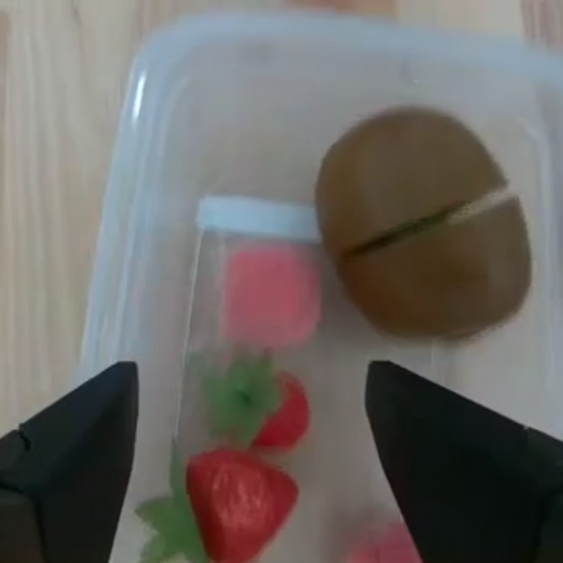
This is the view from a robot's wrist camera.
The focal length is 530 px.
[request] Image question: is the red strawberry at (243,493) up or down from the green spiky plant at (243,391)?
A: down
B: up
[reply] A
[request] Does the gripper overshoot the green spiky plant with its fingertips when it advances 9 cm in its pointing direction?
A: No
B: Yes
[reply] B
